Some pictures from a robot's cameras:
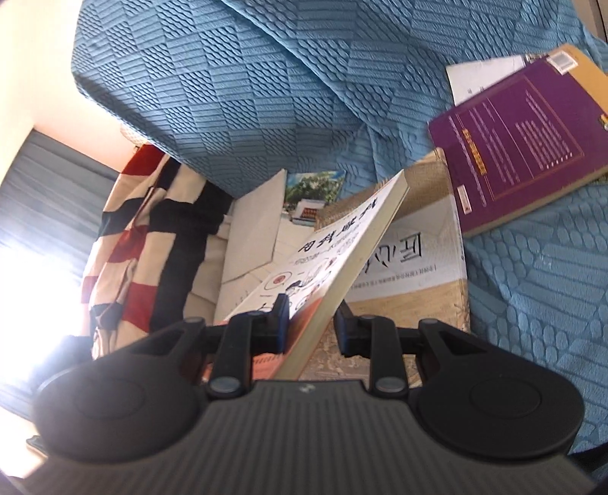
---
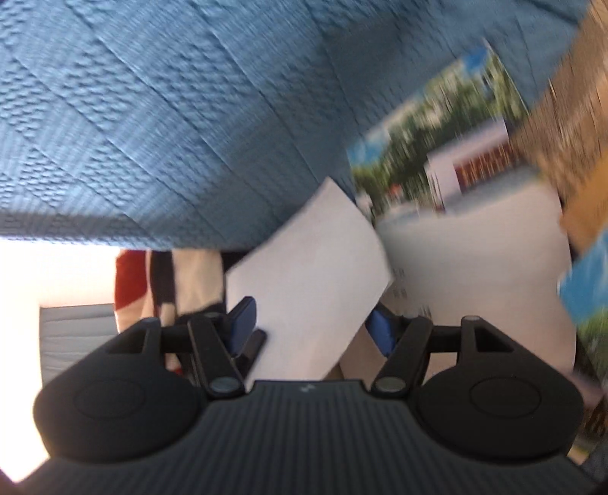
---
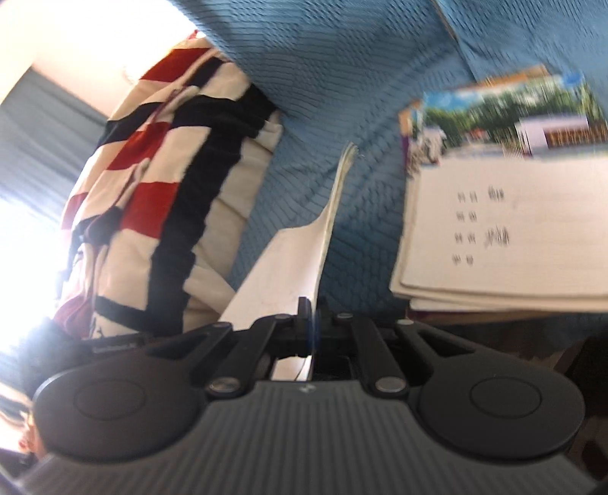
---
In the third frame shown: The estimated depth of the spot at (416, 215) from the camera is 19.9 centimeters.
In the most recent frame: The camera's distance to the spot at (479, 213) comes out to 16.9 centimeters.
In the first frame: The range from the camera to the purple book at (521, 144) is 18.2 centimeters.
